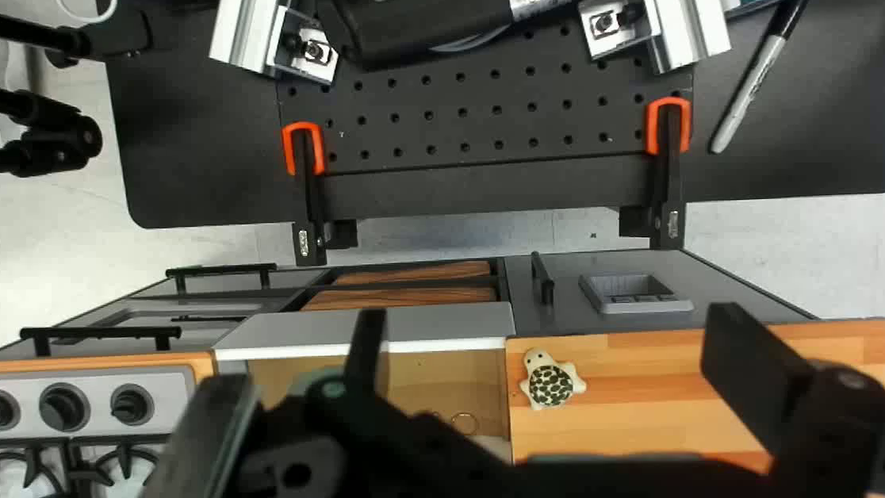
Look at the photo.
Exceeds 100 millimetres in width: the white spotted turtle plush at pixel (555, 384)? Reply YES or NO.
NO
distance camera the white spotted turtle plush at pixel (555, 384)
I'd estimate 24.1 inches.
